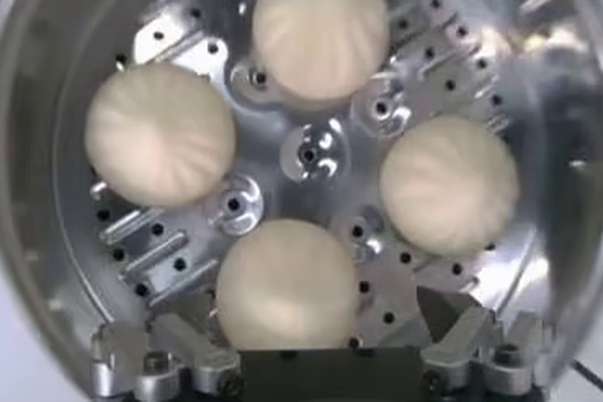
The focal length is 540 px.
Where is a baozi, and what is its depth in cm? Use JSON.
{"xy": [321, 26], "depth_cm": 26.8}
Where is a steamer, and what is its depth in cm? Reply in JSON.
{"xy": [38, 89], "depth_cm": 26.3}
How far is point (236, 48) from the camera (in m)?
0.31
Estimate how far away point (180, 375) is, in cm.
15.3
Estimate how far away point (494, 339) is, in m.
0.17
